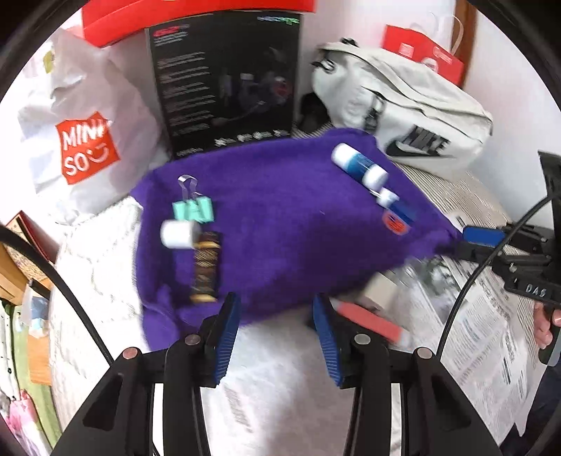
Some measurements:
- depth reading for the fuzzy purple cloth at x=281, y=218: 238 millimeters.
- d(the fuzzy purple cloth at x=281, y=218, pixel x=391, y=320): 159 millimeters.
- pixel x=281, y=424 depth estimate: 126 millimeters.
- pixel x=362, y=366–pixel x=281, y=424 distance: 121 millimeters.
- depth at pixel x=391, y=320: 177 millimeters.
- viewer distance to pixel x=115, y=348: 146 millimeters.
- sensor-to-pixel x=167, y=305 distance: 140 millimeters.
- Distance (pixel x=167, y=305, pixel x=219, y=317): 73 millimeters.
